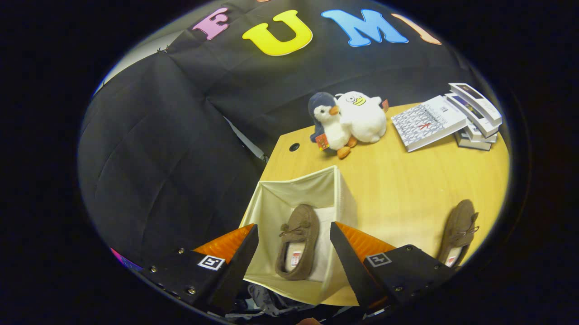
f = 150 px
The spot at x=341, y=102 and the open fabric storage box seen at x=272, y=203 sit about 40.8 centimeters from each other.
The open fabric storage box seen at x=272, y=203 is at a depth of 35.3 centimeters.
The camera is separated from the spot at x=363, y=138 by 43.8 centimeters.
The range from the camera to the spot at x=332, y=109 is 39.1 centimeters.
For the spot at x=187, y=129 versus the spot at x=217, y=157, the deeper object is the spot at x=217, y=157.
